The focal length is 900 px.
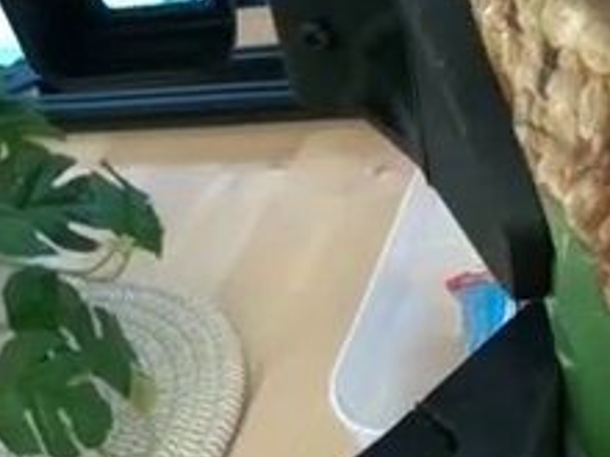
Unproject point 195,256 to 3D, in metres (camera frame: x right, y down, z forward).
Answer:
(-0.055, 0.014, 0.508)

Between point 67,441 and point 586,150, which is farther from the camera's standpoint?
point 67,441

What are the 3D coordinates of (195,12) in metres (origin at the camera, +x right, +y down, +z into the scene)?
(-0.019, -0.040, 0.175)

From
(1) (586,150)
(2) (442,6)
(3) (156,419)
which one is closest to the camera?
(1) (586,150)

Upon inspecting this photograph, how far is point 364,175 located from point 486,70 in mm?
418

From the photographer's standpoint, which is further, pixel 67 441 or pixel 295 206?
pixel 295 206

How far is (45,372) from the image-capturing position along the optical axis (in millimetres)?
367

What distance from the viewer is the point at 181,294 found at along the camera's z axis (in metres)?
0.47

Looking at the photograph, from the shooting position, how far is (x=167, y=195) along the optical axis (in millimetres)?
566

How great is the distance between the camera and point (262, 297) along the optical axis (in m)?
0.46

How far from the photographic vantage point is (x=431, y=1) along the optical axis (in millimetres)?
114

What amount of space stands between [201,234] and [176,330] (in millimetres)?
89

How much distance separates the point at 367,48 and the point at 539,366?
0.08 m

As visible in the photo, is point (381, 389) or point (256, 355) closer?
point (381, 389)

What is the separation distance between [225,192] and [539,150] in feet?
1.54

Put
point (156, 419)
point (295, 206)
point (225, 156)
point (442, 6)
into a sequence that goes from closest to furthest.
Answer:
point (442, 6) → point (156, 419) → point (295, 206) → point (225, 156)

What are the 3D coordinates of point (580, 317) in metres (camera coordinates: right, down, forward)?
(0.026, 0.009, 0.084)

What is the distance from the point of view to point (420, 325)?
0.42m

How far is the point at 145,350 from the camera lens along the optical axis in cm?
43.5

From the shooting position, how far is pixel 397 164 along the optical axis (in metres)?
0.52

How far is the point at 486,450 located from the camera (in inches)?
2.64

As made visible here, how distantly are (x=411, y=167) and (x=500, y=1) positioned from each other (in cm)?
43.3

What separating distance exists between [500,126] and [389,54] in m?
0.05
